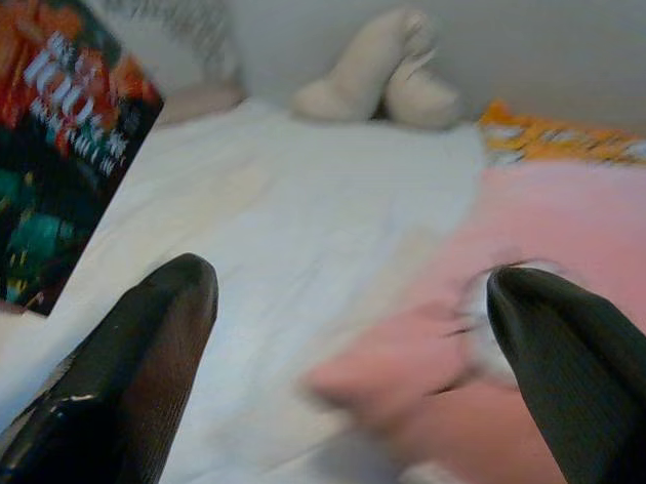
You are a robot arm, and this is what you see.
From the viewpoint of this photo, pixel (249, 217) is 0.610 meters away.
The estimated depth of pixel (331, 334) from the camera is 0.393 meters.
As far as I can tell, pixel (125, 261) is 0.470 meters from the camera.
